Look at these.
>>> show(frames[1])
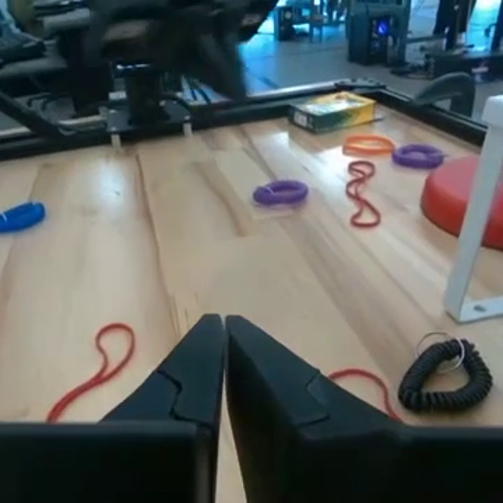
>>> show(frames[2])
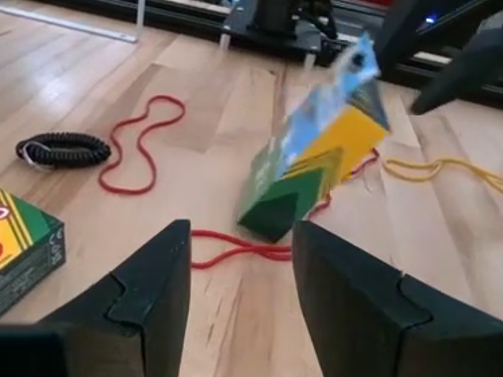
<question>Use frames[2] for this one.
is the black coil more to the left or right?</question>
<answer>Left</answer>
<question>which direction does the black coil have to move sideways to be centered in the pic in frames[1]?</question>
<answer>Left</answer>
